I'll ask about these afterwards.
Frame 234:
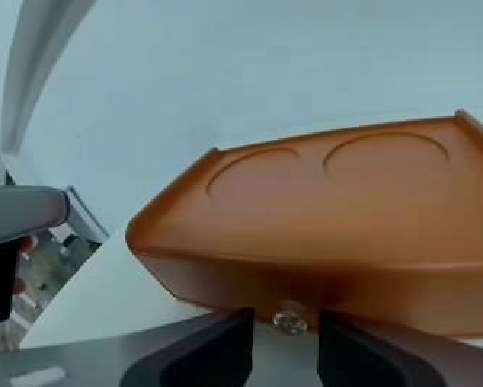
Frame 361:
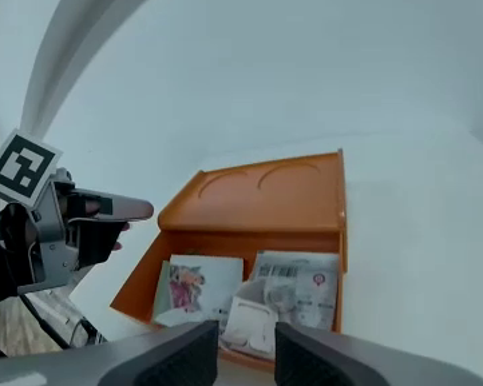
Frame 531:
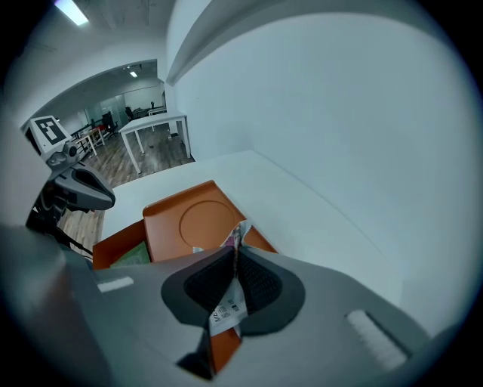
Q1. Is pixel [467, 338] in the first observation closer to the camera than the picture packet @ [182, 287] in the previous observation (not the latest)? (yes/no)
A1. yes

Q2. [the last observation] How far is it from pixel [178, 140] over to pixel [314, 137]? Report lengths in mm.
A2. 3045

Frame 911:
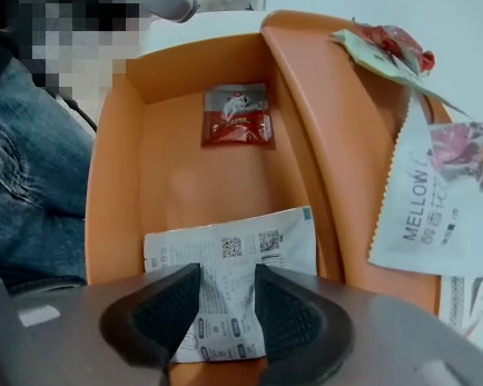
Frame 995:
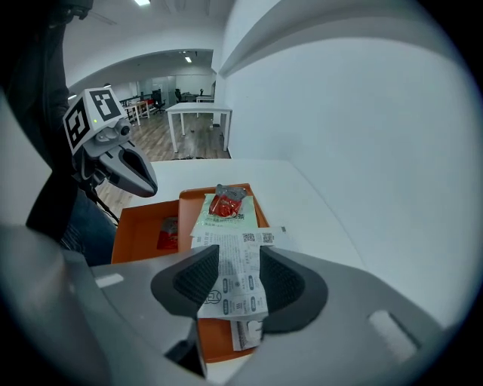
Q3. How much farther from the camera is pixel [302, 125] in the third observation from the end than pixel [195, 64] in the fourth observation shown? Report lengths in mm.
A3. 192

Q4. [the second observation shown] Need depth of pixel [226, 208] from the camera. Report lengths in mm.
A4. 248

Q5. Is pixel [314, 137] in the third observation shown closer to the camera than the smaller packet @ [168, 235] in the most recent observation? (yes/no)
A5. no

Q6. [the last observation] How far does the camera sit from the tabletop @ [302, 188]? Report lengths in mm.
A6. 384

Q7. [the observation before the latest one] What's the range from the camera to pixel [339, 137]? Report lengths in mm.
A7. 70

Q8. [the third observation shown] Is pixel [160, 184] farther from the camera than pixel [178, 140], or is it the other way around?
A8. pixel [178, 140]

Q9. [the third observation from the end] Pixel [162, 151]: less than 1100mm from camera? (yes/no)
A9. no

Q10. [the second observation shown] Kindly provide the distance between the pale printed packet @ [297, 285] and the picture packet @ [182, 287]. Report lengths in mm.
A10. 125

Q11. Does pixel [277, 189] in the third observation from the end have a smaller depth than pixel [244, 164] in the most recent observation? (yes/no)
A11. yes

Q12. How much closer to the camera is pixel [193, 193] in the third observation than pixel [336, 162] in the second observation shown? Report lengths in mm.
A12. 50

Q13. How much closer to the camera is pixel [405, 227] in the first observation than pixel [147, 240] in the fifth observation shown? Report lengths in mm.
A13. 101

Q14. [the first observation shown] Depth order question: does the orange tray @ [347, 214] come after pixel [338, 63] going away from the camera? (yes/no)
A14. no

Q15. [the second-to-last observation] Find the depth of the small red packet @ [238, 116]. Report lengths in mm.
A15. 138

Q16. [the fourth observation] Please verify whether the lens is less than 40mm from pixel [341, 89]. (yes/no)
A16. no

